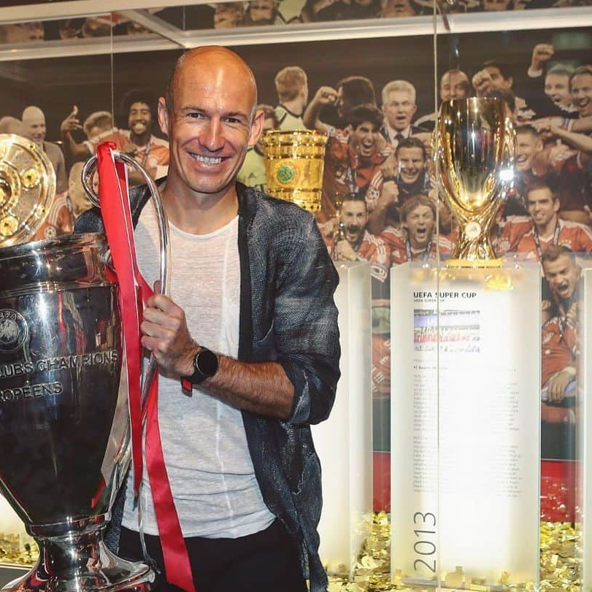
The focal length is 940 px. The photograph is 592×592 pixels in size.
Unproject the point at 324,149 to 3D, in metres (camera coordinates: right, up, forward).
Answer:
(0.07, 0.36, 2.32)

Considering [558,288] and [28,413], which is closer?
[28,413]

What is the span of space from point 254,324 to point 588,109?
1240 millimetres

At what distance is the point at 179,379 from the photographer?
131cm

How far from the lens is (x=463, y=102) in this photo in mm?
2237

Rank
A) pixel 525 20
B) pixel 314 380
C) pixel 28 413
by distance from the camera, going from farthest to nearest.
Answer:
pixel 525 20 > pixel 314 380 > pixel 28 413

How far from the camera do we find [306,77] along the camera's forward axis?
244cm

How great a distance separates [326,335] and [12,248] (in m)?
0.51

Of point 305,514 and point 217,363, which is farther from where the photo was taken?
point 305,514

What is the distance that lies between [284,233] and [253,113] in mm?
201

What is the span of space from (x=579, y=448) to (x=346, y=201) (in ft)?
2.75

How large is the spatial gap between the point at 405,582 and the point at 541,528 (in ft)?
1.24

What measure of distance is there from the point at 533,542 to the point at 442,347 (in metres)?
0.51

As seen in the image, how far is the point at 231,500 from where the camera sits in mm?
1457

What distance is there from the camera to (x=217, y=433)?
4.82ft

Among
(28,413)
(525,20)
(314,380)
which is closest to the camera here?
(28,413)

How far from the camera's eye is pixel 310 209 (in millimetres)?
2339

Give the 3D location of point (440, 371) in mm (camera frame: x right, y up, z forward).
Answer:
(351, -184, 2309)

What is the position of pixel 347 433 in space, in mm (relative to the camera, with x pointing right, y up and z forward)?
(126, -341, 2352)

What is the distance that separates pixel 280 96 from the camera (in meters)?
2.48

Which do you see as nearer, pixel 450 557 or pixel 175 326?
pixel 175 326

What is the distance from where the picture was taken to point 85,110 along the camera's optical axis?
8.27 feet

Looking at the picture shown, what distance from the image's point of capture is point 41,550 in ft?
4.24
